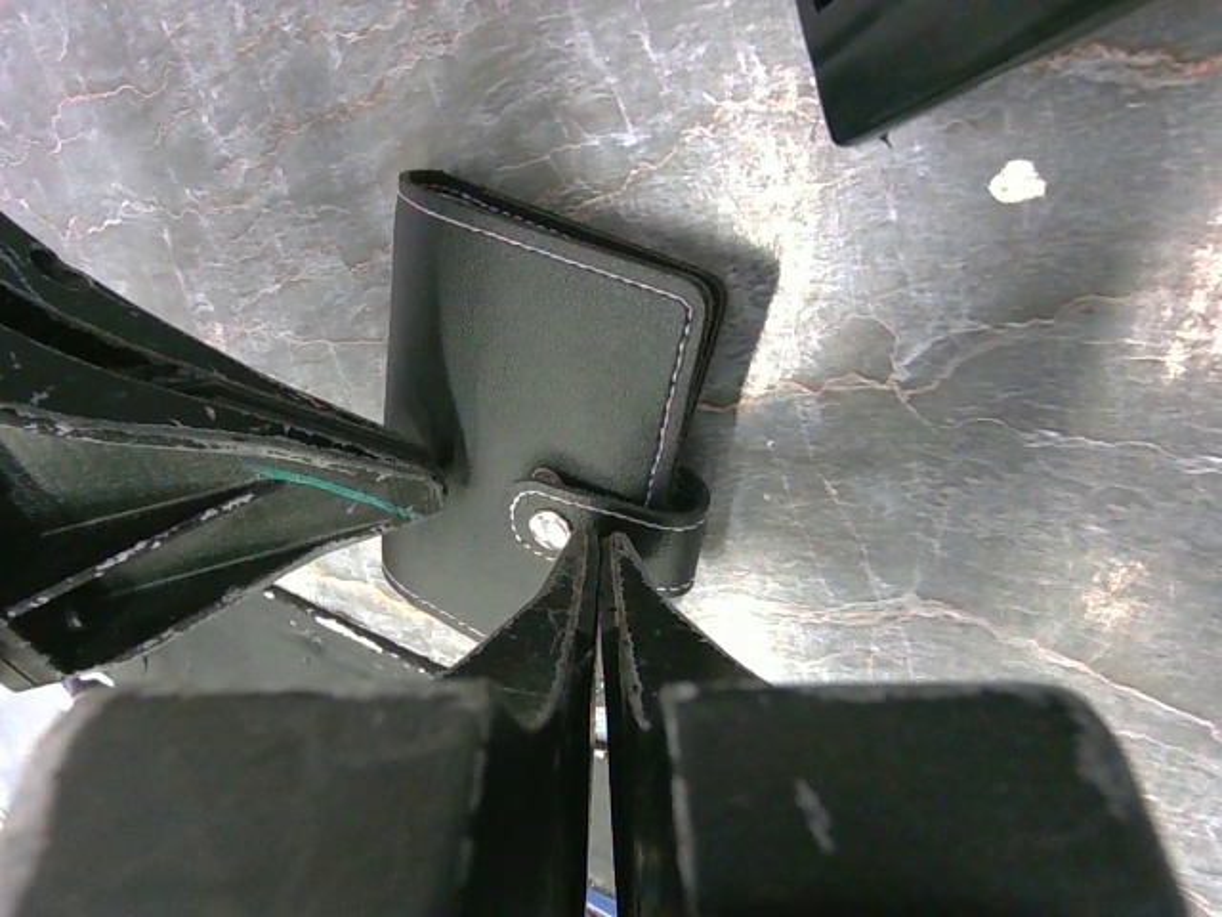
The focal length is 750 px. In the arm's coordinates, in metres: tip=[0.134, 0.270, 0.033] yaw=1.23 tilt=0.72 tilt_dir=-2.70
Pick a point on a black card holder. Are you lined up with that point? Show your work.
Black card holder: at (554, 342)
Spot straight below the gripper: (652, 505)
Offset right in the image ≈ -0.013 m
Offset up in the image ≈ 0.039 m
Image right, in the arm's axes = (cos(yaw), sin(yaw)) = (cos(1.23), sin(1.23)) = (0.334, 0.942)
Image up, in the arm's axes = (-sin(yaw), cos(yaw)) = (-0.942, 0.334)
Move = offset right · image right + offset up · image up = -0.013 · (0.334, 0.942) + 0.039 · (-0.942, 0.334) = (-0.041, 0.001) m
Goal = tip + move = (0.134, 0.270) + (-0.041, 0.001) = (0.093, 0.271) m
Length of the move = √((-0.041)² + 0.001²) = 0.041 m
Lined up (within 0.02 m)? 0.041 ≥ 0.02, so no
